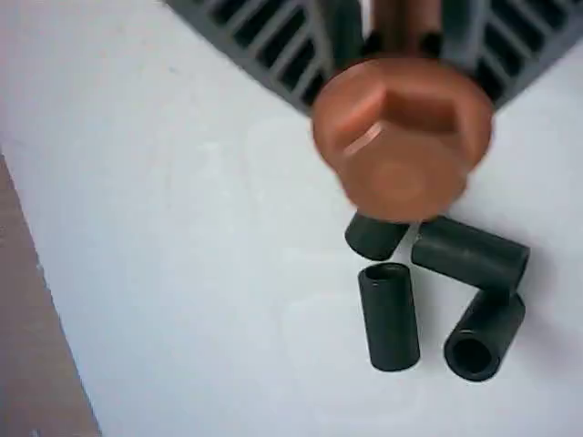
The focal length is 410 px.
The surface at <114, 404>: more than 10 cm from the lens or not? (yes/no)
Yes.

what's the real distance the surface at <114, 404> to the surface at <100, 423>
Roughly 1.0 cm.

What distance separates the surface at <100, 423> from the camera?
Roughly 20.3 cm.

